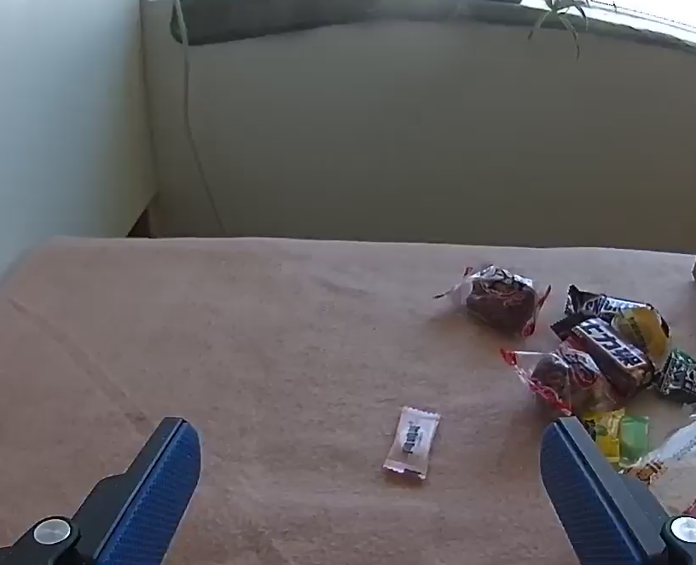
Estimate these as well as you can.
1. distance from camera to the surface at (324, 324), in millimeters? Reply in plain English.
The surface at (324, 324) sits about 351 mm away.
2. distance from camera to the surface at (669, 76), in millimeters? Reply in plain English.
The surface at (669, 76) sits about 708 mm away.
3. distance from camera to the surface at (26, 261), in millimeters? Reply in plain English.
The surface at (26, 261) sits about 413 mm away.
